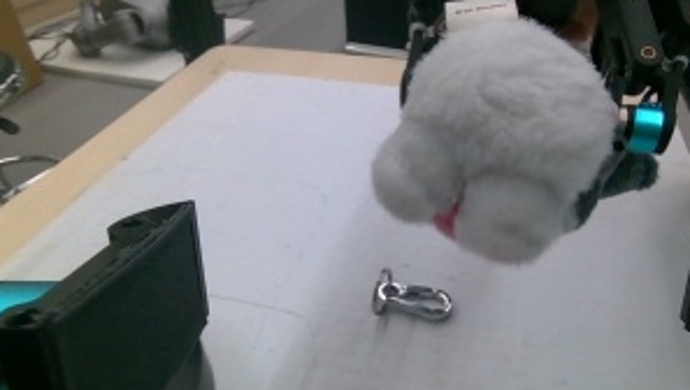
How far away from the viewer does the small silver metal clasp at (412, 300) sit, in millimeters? It's about 323 millimeters away.
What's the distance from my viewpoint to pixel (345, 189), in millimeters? Somewhere near 424 millimeters.
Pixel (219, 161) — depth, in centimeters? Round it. I'd estimate 47 centimeters.
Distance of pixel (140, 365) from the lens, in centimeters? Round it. It's roughly 7 centimeters from the lens.
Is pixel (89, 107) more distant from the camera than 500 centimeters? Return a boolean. false
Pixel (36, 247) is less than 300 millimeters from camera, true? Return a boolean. false
